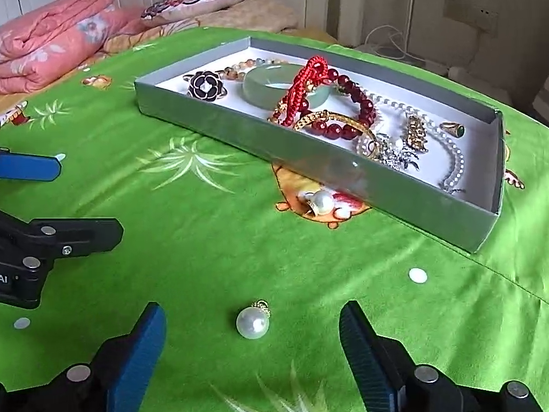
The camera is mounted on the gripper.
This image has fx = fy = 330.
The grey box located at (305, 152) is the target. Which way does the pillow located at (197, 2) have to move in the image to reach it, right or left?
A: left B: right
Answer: B
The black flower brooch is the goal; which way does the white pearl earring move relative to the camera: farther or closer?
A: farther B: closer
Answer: A
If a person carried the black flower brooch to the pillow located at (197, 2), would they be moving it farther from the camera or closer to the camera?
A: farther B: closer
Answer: A
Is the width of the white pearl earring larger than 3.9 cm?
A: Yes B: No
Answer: B
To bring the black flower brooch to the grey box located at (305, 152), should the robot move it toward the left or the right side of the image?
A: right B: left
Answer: A
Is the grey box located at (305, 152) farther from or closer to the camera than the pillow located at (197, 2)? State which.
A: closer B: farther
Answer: A
